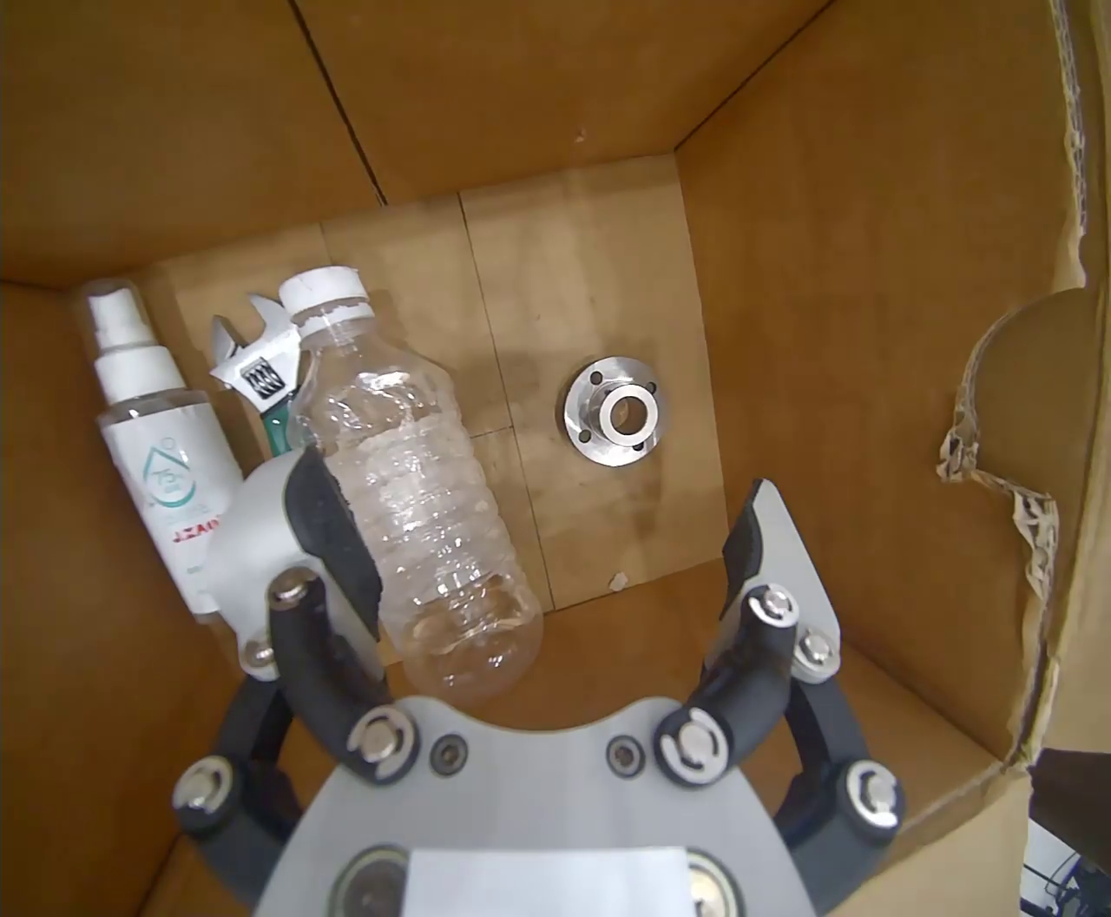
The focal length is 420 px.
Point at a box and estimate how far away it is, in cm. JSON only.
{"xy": [870, 259], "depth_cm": 12.5}
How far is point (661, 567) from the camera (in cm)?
24.9
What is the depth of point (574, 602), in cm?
24.3
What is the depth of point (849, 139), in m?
0.118
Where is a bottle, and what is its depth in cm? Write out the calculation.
Location: (415, 502)
Edges: (309, 271), (503, 690)
Size in pixels = sqrt((503 - 309)**2 + (690 - 271)**2) = 462 px
Actual size ~ 18.9 cm
Distance = focal length * actual size / size in pixels = 420 * 18.9 / 462 = 17.2 cm
